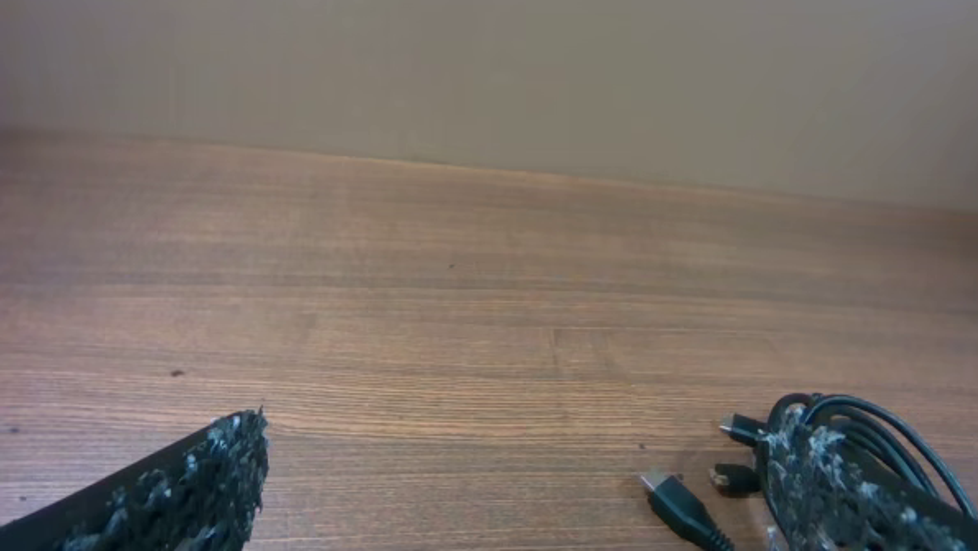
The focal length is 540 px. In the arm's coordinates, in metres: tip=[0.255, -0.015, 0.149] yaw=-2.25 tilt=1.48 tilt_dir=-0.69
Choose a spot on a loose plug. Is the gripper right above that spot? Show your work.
Loose plug: at (678, 502)
Going straight down, the gripper lands: below the picture
Offset right in the picture ≈ 0.094 m
Offset up in the picture ≈ 0.097 m
Picture right, in the arm's axes = (cos(yaw), sin(yaw)) = (cos(-2.25), sin(-2.25)) = (-0.628, -0.778)
Picture up, in the arm's axes = (-sin(yaw), cos(yaw)) = (0.778, -0.628)
Move = offset right × picture right + offset up × picture up = 0.094 × (-0.628, -0.778) + 0.097 × (0.778, -0.628) = (0.016, -0.134) m
New position = tip + move = (0.255, -0.015) + (0.016, -0.134) = (0.271, -0.149) m
Distance to move = √(0.016² + (-0.134)²) = 0.135 m
Lined up (within 0.02 m)? 0.135 ≥ 0.02, so no
